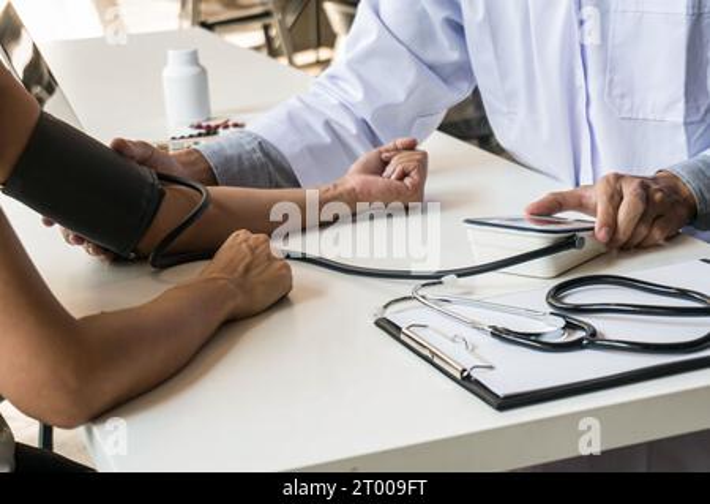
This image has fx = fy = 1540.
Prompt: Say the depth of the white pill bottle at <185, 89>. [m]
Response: 2.18 metres.

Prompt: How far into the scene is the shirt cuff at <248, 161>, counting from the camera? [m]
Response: 1.81 metres.

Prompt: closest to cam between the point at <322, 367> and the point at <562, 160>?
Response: The point at <322, 367>.

